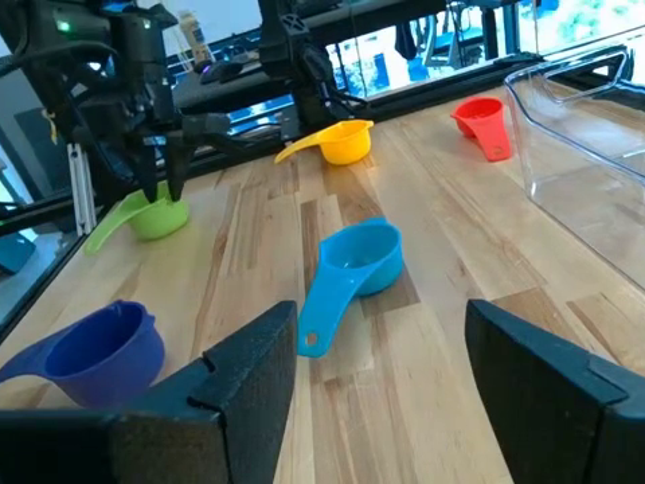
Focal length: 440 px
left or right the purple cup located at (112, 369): left
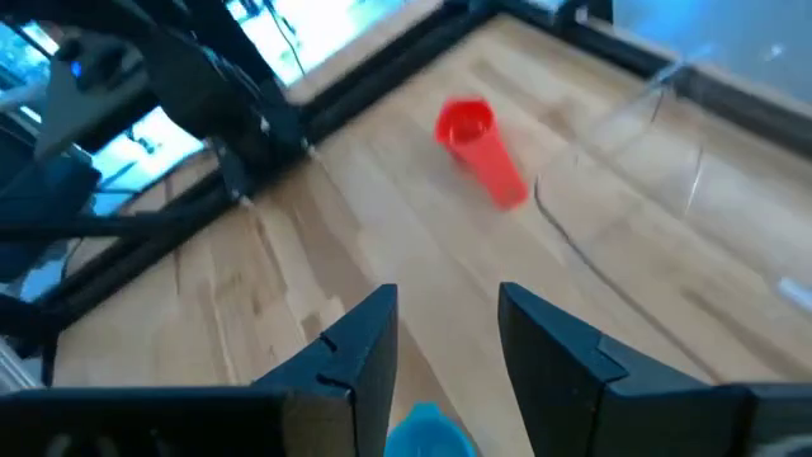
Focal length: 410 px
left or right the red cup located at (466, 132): right
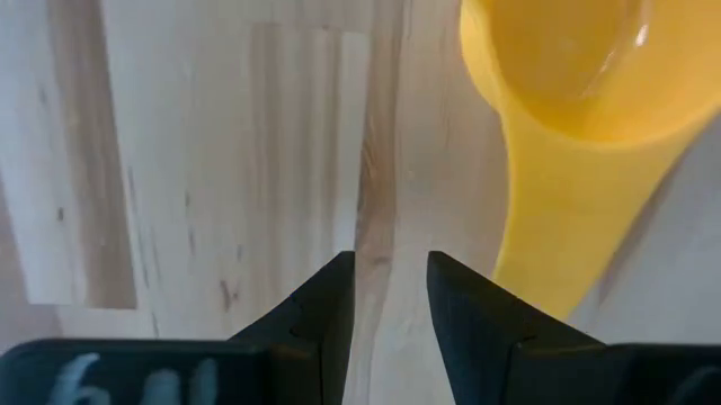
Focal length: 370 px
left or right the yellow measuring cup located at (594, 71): right
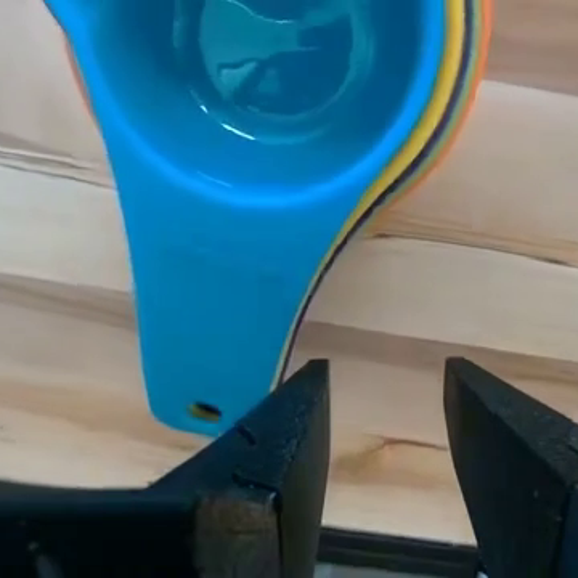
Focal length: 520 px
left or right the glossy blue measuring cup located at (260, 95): left
